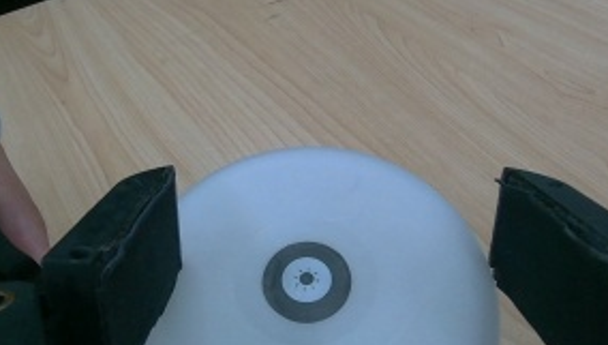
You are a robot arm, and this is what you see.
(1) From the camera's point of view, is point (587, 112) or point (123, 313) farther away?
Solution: point (587, 112)
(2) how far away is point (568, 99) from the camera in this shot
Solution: ~31.2cm
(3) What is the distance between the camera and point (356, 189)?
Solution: ~10.7cm
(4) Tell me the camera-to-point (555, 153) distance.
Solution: ~28.1cm
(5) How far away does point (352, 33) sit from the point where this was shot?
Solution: ~37.5cm
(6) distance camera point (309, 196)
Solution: ~10.6cm
